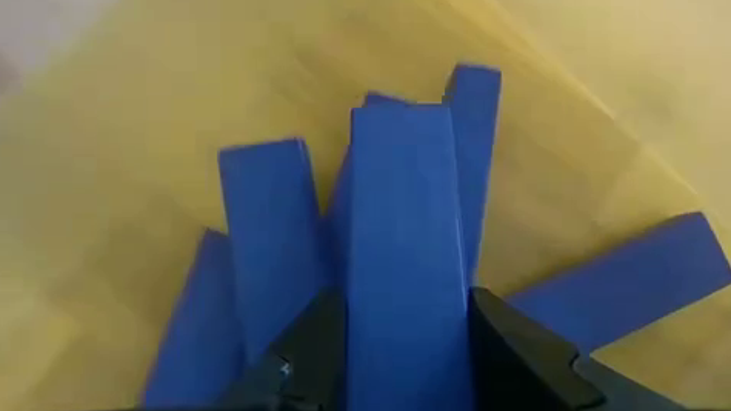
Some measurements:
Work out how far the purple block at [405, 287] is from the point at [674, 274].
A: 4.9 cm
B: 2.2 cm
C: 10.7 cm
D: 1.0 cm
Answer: C
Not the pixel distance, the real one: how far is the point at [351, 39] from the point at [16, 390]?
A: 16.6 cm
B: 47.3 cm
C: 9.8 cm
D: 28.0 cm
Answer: A
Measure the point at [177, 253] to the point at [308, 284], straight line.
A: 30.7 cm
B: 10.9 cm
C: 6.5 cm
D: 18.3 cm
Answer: C
